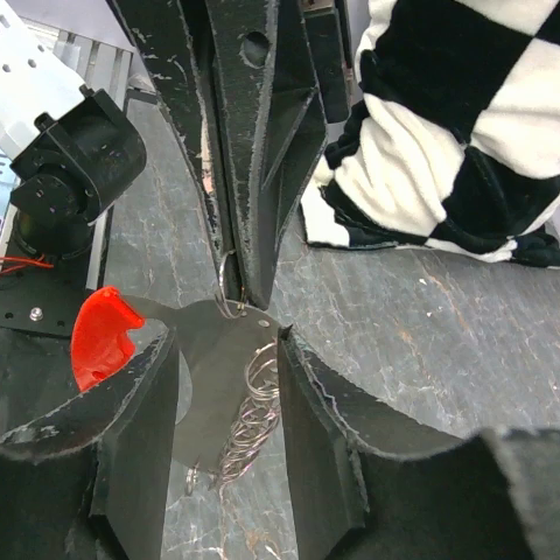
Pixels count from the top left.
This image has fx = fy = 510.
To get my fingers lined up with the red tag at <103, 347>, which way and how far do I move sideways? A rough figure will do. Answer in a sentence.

The sideways correction needed to align the end effector with the red tag at <103, 347> is 49 millimetres to the left.

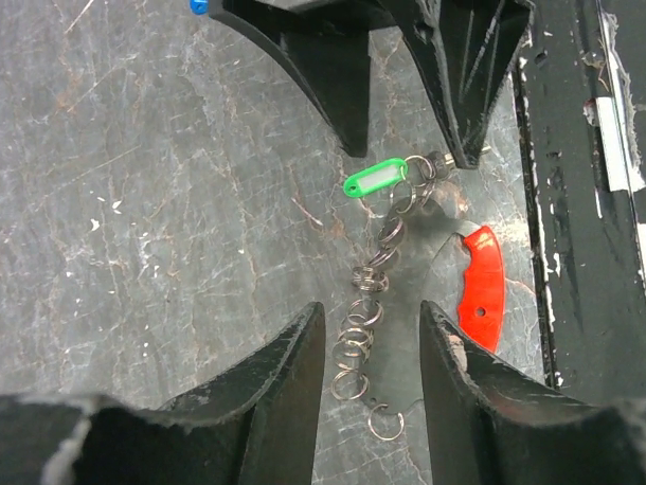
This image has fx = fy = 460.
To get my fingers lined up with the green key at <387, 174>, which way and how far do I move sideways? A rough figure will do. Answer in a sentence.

The sideways correction needed to align the end effector with the green key at <387, 174> is 11 millimetres to the right.

